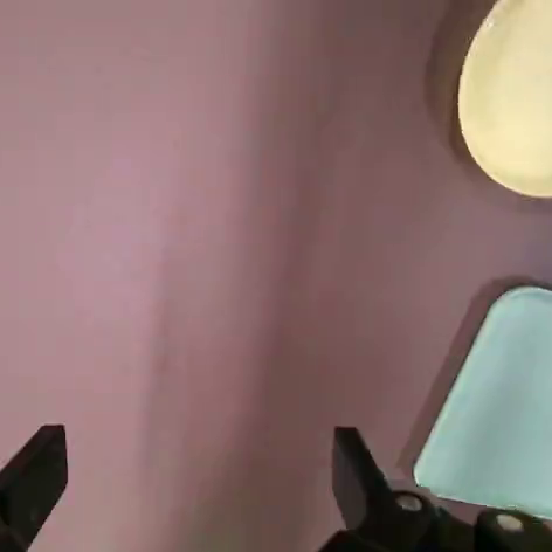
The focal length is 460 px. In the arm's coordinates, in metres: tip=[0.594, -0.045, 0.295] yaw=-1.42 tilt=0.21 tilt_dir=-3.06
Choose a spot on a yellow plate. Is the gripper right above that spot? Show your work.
Yellow plate: pixel (530, 75)
Where the gripper would land: (227, 237)
Error right in the image ≈ 0.256 m
Error up in the image ≈ 0.139 m
Image right, in the arm's axes = (cos(yaw), sin(yaw)) = (cos(-1.42), sin(-1.42)) = (0.150, -0.989)
Image up, in the arm's axes = (-sin(yaw), cos(yaw)) = (0.989, 0.150)
Move = error right · image right + error up · image up = 0.256 · (0.150, -0.989) + 0.139 · (0.989, 0.150) = (0.176, -0.232) m
New position = tip + move = (0.594, -0.045) + (0.176, -0.232) = (0.770, -0.277) m
Distance to move = √(0.176² + (-0.232)²) = 0.291 m
Lined up (within 0.02 m)? 0.291 ≥ 0.02, so no
